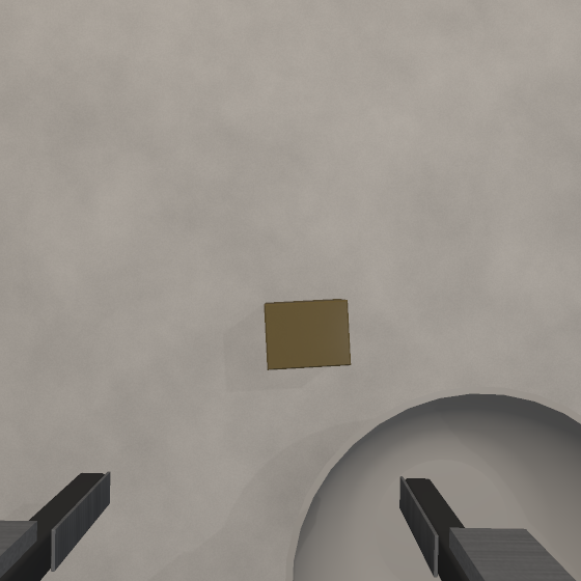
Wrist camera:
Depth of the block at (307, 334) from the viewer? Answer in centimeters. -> Somewhere near 19 centimeters.
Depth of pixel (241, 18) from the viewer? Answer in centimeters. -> Somewhere near 22 centimeters.
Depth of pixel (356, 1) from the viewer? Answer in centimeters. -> Somewhere near 22 centimeters.
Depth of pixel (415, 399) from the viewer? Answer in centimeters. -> Somewhere near 17 centimeters.
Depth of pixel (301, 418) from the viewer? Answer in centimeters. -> Somewhere near 22 centimeters.
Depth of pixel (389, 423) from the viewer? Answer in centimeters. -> Somewhere near 19 centimeters.
